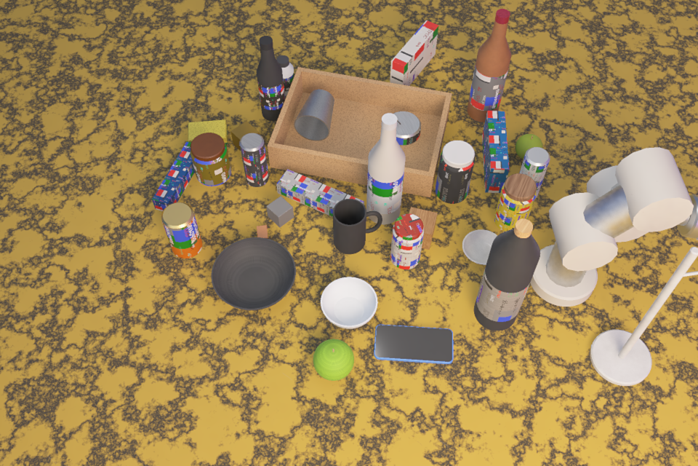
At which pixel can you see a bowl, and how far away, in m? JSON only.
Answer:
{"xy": [253, 274], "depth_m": 1.613}

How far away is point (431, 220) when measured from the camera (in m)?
1.625

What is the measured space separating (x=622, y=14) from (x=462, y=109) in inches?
23.02

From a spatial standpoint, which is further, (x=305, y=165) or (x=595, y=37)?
(x=595, y=37)

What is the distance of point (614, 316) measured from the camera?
1.564 metres

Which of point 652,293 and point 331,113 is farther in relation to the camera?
point 331,113

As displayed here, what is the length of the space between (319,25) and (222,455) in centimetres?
118.1

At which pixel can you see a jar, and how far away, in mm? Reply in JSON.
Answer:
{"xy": [515, 201], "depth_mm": 1584}

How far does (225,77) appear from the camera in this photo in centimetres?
194.5

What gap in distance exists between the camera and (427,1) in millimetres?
2112

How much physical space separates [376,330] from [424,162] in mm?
456

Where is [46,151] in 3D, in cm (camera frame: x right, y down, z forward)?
(-71.9, -19.4, 180.7)

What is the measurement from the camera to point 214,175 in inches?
67.44

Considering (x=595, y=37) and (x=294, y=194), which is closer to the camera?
(x=294, y=194)

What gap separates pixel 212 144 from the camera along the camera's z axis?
1684 mm

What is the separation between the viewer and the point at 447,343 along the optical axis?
152.0 centimetres

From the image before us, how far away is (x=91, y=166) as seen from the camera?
1.781 meters

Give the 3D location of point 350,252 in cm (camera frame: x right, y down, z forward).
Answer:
(0.4, 4.1, 164.0)

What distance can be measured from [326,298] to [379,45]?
0.785m
